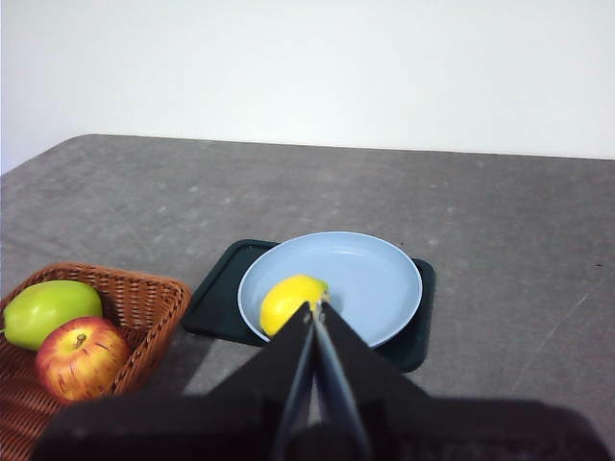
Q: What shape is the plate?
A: Round
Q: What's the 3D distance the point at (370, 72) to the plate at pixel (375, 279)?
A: It's about 40.4 centimetres.
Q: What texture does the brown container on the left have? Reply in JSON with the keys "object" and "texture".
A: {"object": "brown container", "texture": "woven"}
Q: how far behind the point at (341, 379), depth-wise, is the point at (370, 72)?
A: Approximately 65.3 centimetres.
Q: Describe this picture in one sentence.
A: A dark gripper reaches over a grey surface toward a yellow object on a light blue plate, which rests on a black tray, with a brown basket of fruit to the left.
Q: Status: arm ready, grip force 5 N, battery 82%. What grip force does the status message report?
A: 5 N
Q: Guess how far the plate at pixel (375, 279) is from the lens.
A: Its depth is about 50.0 centimetres.
